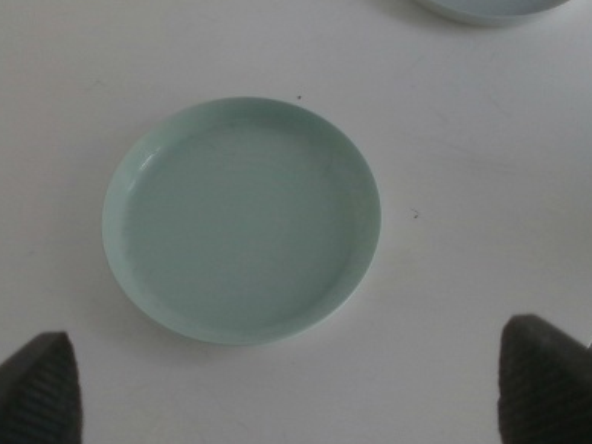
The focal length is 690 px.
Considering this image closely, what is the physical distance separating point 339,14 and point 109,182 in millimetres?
244

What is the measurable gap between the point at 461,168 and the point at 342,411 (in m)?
0.197

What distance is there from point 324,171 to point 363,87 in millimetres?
96

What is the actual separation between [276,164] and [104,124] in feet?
0.482

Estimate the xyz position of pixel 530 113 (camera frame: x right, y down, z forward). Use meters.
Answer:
(0.177, -0.082, 0.529)

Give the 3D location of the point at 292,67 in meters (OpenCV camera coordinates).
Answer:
(-0.003, -0.127, 0.567)

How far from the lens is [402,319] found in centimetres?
45.5

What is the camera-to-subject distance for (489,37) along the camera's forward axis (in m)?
0.565

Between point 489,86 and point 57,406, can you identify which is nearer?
point 57,406

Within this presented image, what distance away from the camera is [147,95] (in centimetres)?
55.9

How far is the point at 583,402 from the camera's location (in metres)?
0.094

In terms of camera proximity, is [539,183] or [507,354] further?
[539,183]

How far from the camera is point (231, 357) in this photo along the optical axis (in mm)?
444

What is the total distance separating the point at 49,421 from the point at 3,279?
1.299ft

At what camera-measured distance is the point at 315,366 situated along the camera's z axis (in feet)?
1.446

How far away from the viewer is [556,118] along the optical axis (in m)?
0.527

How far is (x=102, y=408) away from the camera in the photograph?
42.7cm

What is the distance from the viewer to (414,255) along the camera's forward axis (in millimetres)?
478

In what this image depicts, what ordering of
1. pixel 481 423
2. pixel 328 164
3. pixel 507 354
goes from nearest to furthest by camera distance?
pixel 507 354 → pixel 481 423 → pixel 328 164

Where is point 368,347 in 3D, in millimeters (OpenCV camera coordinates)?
(46, 80, 447)

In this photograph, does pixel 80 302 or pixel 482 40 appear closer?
pixel 80 302

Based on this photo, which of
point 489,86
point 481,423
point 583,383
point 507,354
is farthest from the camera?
point 489,86

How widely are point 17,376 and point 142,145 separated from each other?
400 mm
